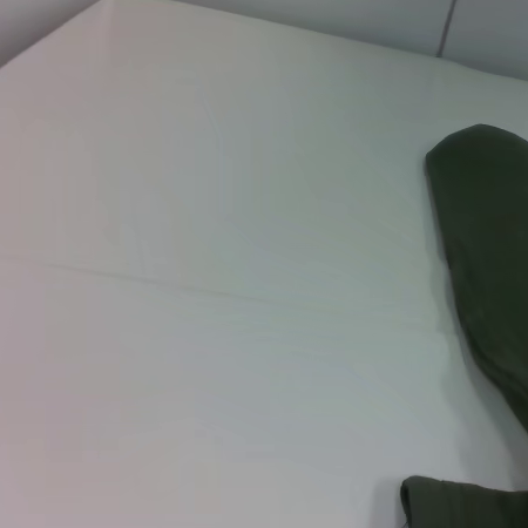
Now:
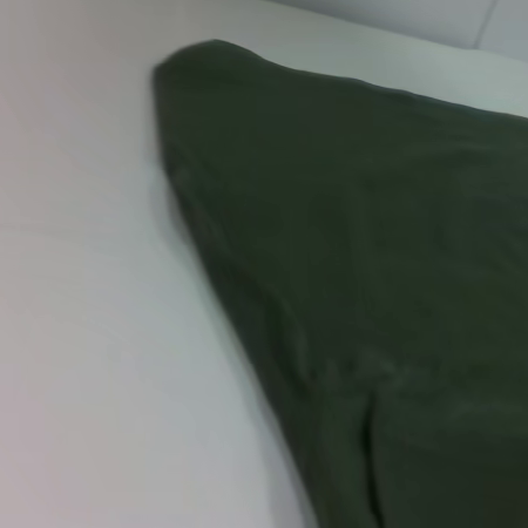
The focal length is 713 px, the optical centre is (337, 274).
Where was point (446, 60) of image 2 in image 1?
out of view
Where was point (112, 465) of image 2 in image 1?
out of view
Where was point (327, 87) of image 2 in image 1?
out of view
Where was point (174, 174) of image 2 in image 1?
[454, 263]
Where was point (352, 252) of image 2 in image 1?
out of view
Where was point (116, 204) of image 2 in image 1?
[405, 293]
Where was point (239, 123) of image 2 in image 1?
[510, 211]
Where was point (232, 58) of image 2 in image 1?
[498, 143]
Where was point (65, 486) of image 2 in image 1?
out of view
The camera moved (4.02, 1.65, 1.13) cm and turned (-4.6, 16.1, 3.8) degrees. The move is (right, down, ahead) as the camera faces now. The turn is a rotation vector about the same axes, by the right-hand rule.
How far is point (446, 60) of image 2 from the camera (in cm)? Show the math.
Same point in image 1: out of view, so can't triangulate
Depth by eye ~ 86.3 cm
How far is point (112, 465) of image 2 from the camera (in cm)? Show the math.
Same point in image 1: out of view, so can't triangulate
Depth by eye ~ 22.6 cm
